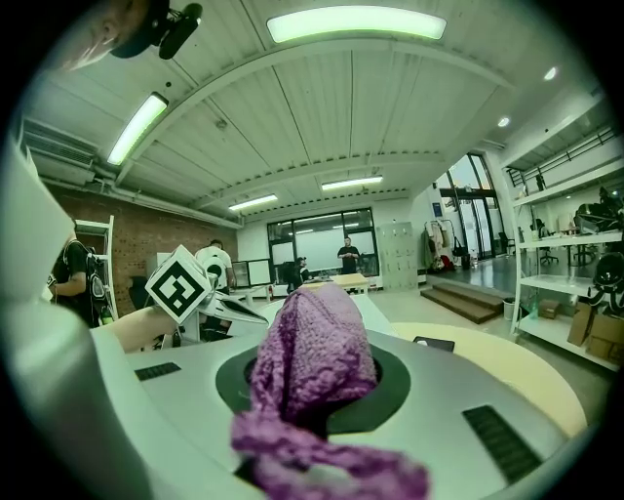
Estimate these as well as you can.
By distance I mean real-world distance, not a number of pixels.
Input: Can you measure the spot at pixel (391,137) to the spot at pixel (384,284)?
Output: 136.4 inches
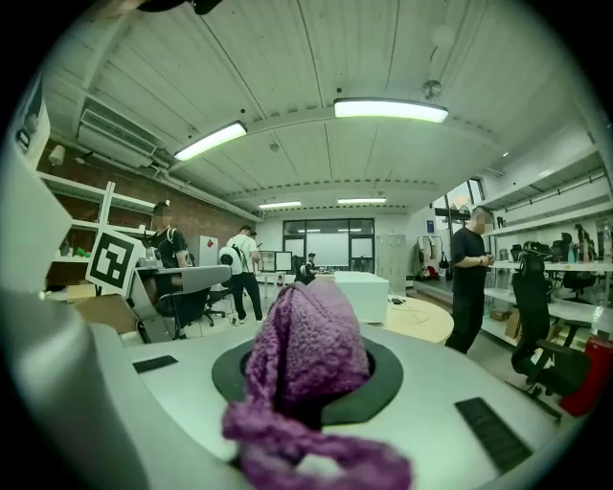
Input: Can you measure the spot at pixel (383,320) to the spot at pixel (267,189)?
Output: 148.6 inches
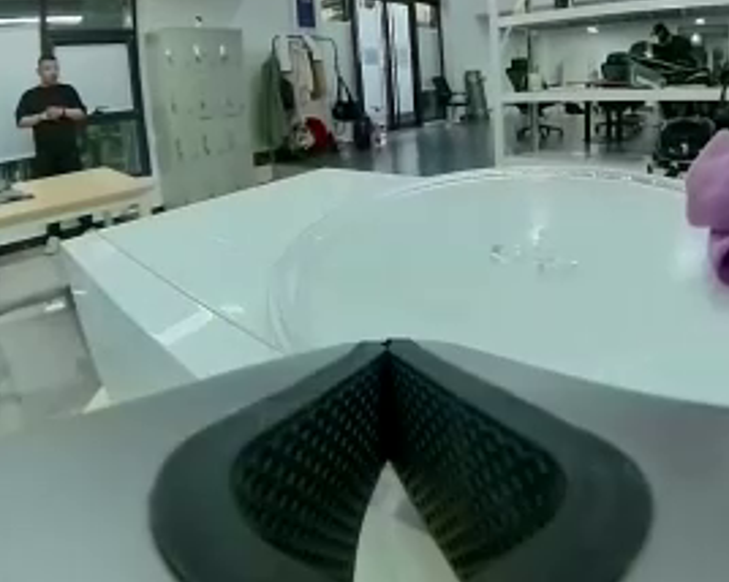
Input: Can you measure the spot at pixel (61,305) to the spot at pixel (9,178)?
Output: 74.0 inches
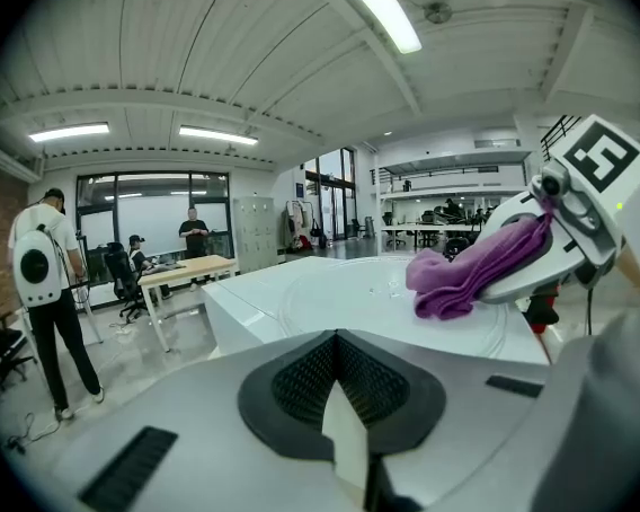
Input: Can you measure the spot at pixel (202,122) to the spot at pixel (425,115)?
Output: 138.1 inches
